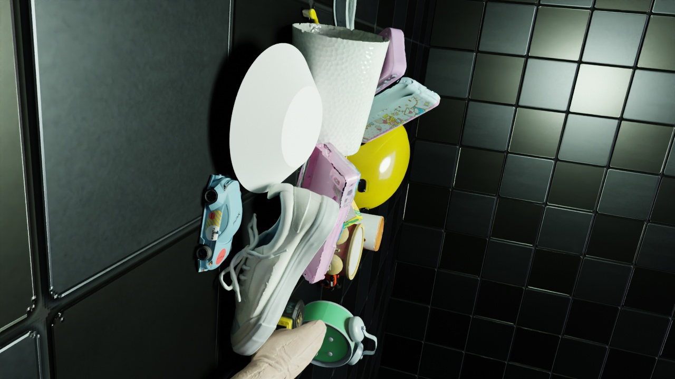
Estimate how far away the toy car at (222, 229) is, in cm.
52.7
